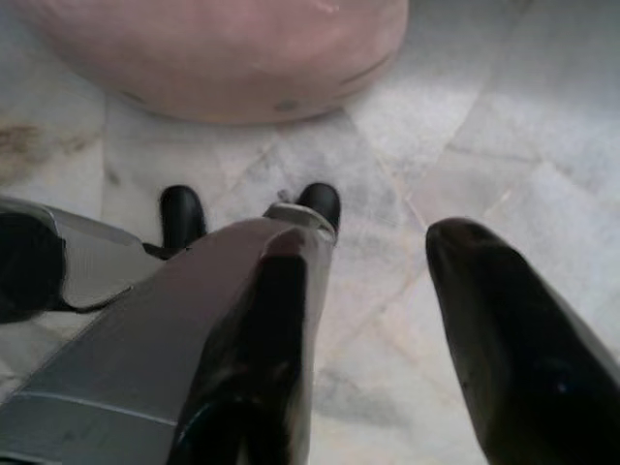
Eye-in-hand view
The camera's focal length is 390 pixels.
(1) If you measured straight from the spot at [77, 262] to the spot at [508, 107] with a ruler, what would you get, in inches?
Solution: Around 23.4 in, point to point.
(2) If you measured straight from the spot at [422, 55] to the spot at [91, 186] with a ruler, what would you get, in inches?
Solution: Around 21.6 in, point to point.
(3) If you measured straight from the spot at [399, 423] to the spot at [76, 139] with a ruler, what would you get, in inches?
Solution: Around 27.8 in, point to point.
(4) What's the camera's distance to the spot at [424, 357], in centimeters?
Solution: 64.6 cm.
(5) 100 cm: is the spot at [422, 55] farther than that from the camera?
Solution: nope
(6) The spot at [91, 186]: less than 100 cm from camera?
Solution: yep
